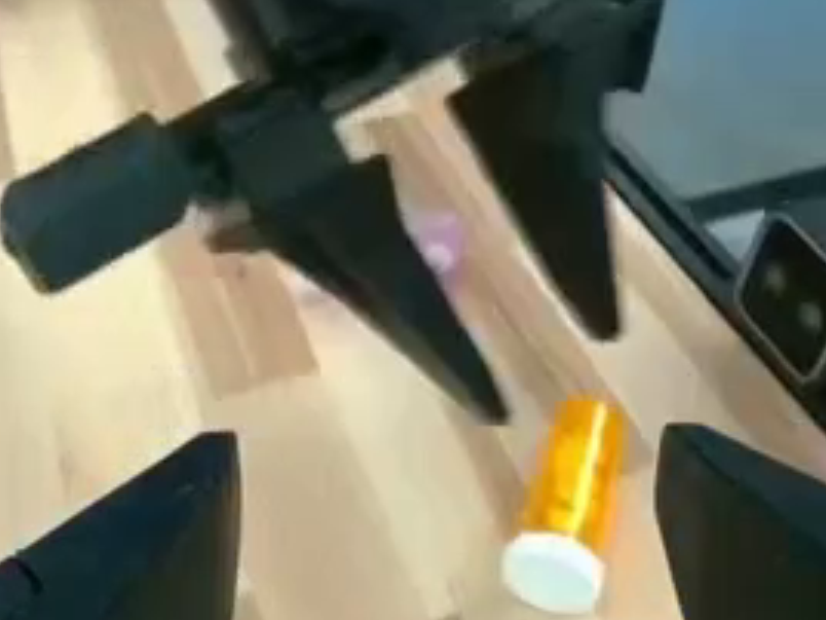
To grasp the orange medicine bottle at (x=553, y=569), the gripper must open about 23 millimeters.
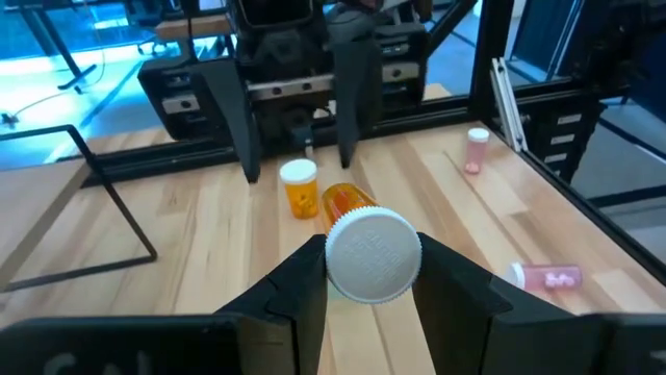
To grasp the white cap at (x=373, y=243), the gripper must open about 26 millimeters.
